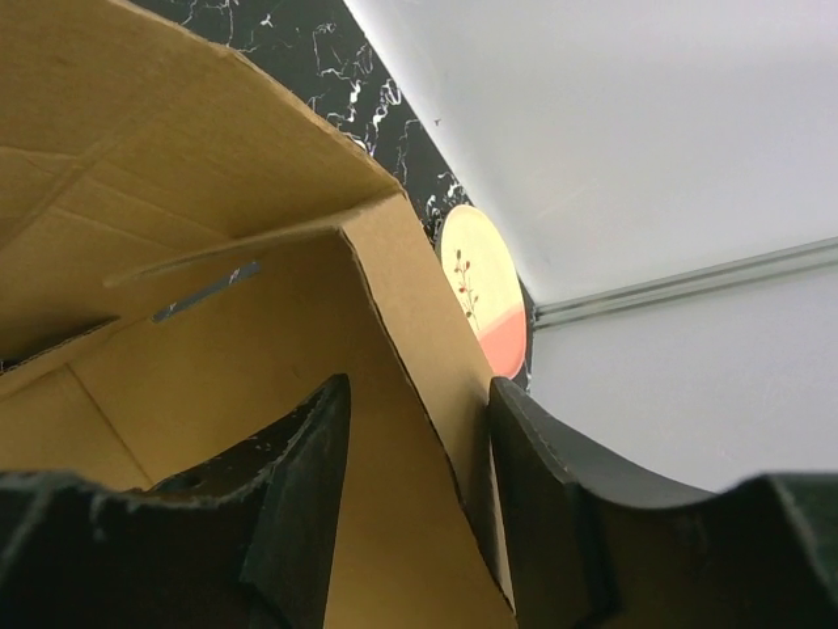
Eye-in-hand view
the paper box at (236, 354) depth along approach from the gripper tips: 33 millimeters.
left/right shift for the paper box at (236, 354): Left: 69 millimeters.
